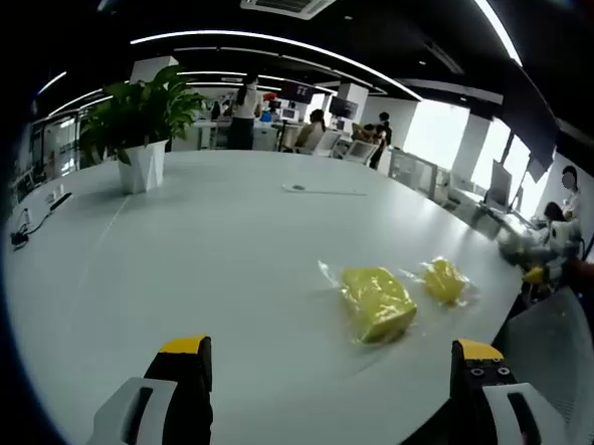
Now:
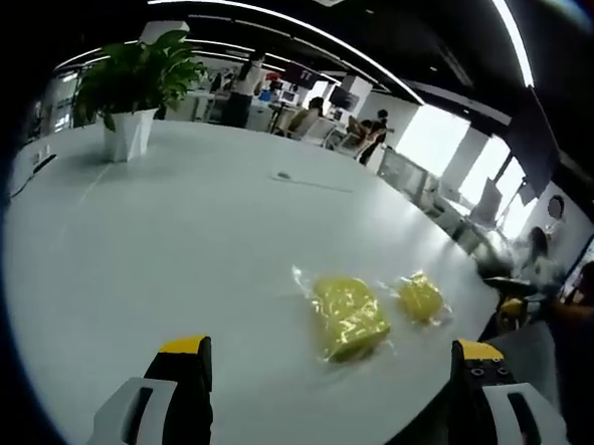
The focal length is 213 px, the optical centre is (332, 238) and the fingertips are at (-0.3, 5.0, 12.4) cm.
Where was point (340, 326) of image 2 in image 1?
[370, 308]
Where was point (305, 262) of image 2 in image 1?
[328, 259]
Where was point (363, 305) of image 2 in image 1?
[389, 290]
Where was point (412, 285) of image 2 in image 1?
[435, 270]
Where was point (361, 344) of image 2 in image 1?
[391, 325]
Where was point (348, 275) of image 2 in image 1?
[372, 265]
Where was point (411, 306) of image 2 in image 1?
[436, 290]
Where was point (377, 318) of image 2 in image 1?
[404, 300]
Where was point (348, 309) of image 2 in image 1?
[376, 293]
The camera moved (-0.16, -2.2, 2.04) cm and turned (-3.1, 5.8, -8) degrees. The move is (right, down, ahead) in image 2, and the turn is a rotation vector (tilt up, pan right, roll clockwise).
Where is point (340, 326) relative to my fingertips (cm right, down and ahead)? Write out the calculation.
In image 1: (370, 308)
Lens distortion: small
Without the rotation = (370, 308) rotated by (3.1, -5.8, 8) degrees = (339, 298)
Parallax in y = 298 - 326 = -28 px
Pixels from centre = 298 - 238 = 60 px
Depth = (focal length · move down - pixels from centre · move ahead) / parallax = (213 · (-2.2) - 60 · 2.04) / (-28) = (-468.6 - 122.4) / (-28) = -591 / (-28) = 21.1 cm
Right of the camera ≈ 0.8 cm
Down from the camera ≈ 9.4 cm
Offset = (right, down, depth) - fingertips = (0.8, 9.4, 21.1) - (-0.3, 5.0, 12.4) = (1.1, 4.4, 8.7) cm
Between the fingers? no
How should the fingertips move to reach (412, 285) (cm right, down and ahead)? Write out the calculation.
In image 1: (435, 270)
Lens distortion: small
Without the rotation = (435, 270) rotated by (3.1, -5.8, 8) degrees = (405, 269)
Parallax in y = 269 - 285 = -16 px
Pixels from centre = 269 - 238 = 31 px
Depth = (focal length · move down - pixels from centre · move ahead) / parallax = (213 · (-2.2) - 31 · 2.04) / (-16) = (-468.6 - 63.24) / (-16) = -531.84 / (-16) = 33.2 cm
Right of the camera ≈ 13.4 cm
Down from the camera ≈ 7.9 cm
Offset = (right, down, depth) - fingertips = (13.4, 7.9, 33.2) - (-0.3, 5.0, 12.4) = (13.7, 2.9, 20.8) cm
Between the fingers? no
